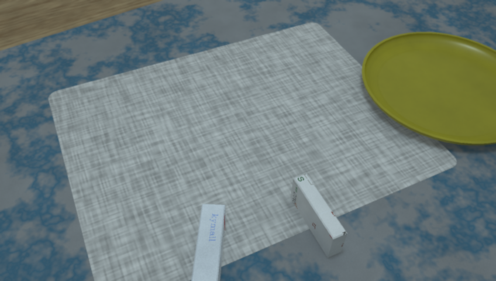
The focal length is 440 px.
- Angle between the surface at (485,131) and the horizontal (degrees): 3 degrees
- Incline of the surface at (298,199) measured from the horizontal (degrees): 90 degrees
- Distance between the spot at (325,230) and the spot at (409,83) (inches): 7.8 inches
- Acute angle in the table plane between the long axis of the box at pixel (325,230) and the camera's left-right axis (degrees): 66 degrees
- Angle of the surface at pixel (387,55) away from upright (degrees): 71 degrees
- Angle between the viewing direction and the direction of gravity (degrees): 42 degrees
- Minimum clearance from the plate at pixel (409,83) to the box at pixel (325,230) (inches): 4.2 inches
